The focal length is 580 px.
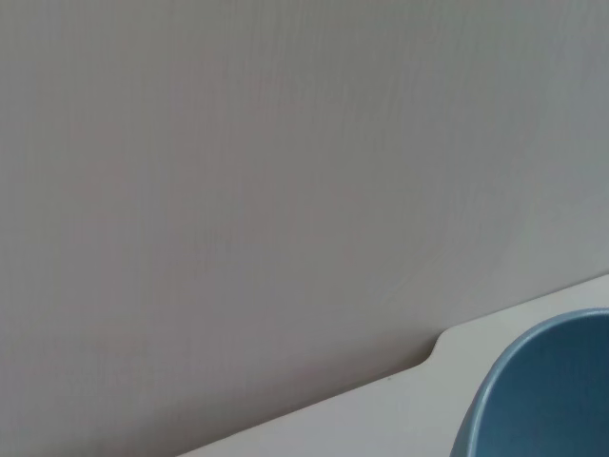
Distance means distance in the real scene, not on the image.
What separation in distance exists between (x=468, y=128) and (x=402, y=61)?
8.1cm

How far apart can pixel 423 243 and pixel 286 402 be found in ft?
0.493

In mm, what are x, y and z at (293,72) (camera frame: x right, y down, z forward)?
(-2, -78, 286)

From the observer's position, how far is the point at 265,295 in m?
0.354

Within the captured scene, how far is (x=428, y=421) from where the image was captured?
0.394 m

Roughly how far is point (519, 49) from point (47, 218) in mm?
290

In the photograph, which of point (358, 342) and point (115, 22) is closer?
point (115, 22)

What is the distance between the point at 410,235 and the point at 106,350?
21.0 cm

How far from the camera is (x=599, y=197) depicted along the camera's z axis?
0.513 m

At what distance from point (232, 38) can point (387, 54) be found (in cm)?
9.2

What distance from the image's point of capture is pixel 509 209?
44.8cm

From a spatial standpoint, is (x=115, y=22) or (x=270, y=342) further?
(x=270, y=342)

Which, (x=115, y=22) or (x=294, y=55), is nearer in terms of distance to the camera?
(x=115, y=22)

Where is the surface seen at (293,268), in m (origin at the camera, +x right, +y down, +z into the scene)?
(-0.003, 0.023, 0.355)

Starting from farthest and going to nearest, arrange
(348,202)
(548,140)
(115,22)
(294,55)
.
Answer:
1. (548,140)
2. (348,202)
3. (294,55)
4. (115,22)

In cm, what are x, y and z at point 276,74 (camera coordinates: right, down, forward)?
(-1.1, -7.6, 28.2)

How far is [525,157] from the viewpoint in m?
0.425

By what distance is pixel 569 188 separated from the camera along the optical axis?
47.8 centimetres

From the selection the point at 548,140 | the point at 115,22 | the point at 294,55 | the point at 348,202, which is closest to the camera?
the point at 115,22

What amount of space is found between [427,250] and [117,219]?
0.754 ft

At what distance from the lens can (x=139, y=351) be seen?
1.062 feet

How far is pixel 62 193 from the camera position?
256 mm

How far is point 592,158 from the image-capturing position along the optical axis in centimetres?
47.4
